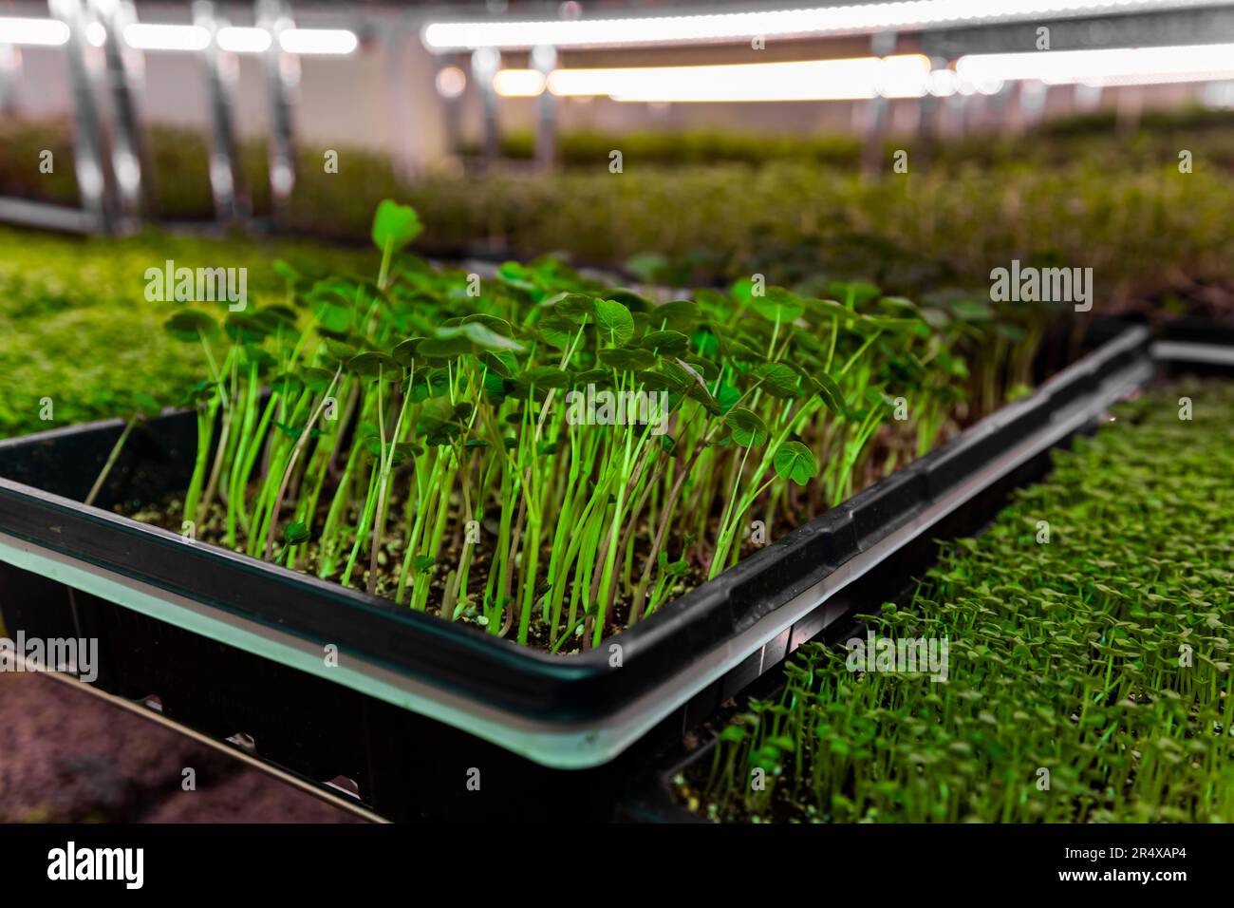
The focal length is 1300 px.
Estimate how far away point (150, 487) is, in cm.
76.1
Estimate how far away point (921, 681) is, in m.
0.557
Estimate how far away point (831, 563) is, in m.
0.610
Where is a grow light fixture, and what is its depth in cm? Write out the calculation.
Location: (731, 81)
Edges: (494, 85), (926, 77)
Size in the image = sqrt((926 - 494)**2 + (85 - 77)**2) = 432 px
True size ~ 75.0 cm
Distance = focal length * true size / size in the image = 1300 * 75.0 / 432 = 225.7 cm
